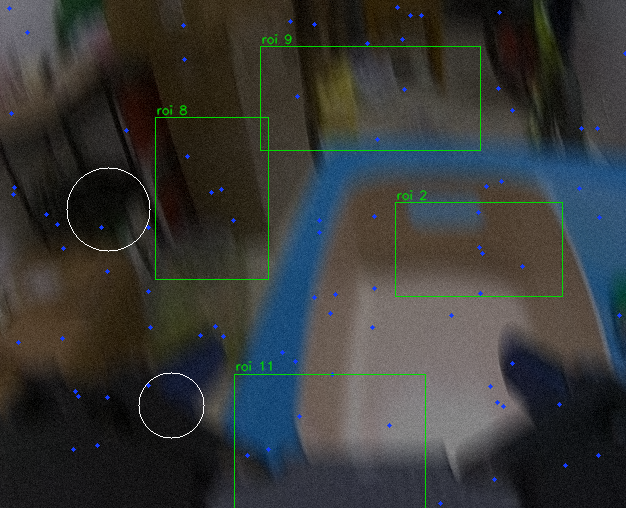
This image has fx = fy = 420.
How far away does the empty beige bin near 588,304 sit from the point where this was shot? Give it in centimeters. roughly 25.7 cm
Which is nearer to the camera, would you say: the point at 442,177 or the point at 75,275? the point at 442,177
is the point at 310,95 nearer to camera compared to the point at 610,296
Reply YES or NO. NO
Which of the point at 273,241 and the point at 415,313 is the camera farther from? the point at 273,241
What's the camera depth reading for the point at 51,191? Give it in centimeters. roughly 96.2 cm
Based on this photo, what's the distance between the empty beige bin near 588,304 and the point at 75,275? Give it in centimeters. roughly 99.7 cm
